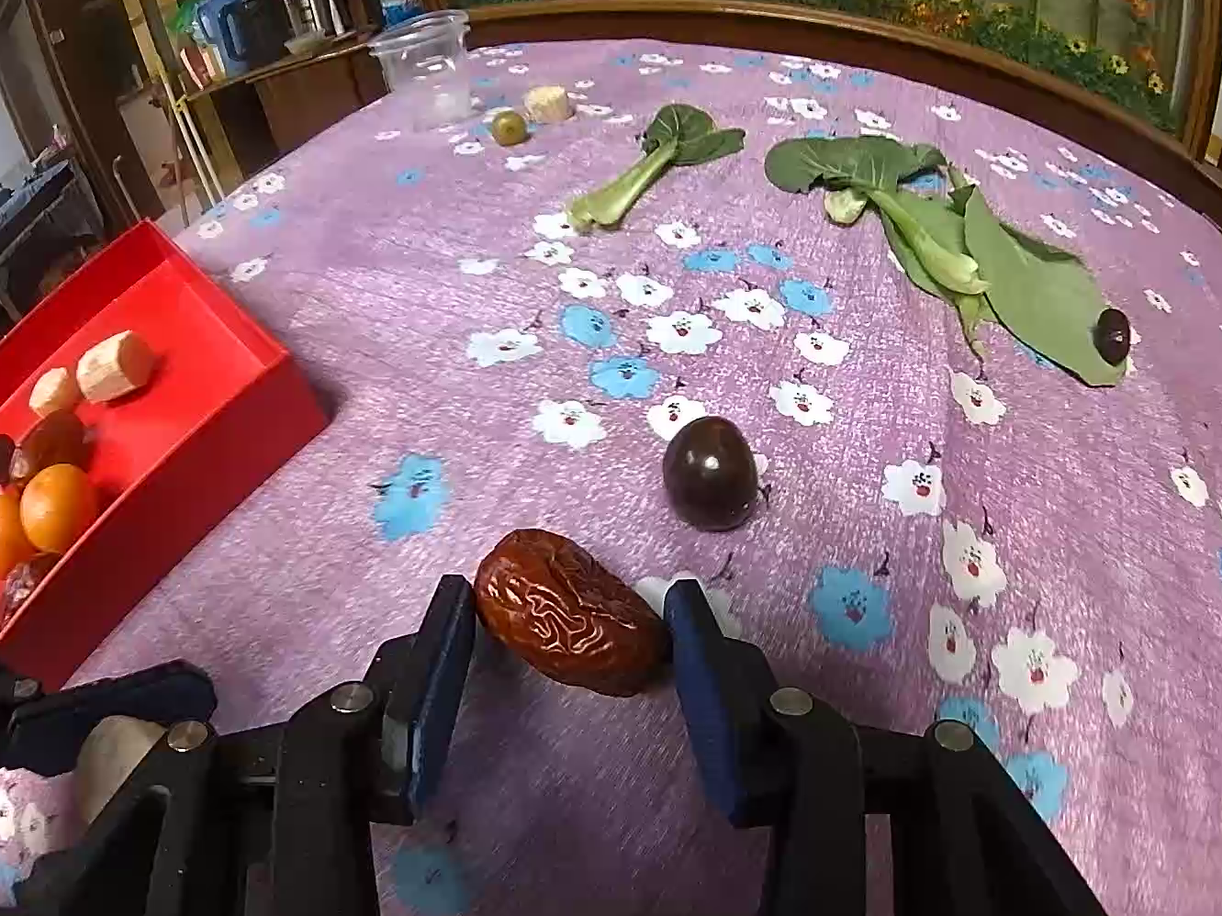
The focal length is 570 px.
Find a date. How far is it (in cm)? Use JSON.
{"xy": [567, 610], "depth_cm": 10.8}
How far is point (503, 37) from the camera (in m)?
1.07
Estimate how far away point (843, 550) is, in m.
0.13
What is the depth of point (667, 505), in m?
0.15
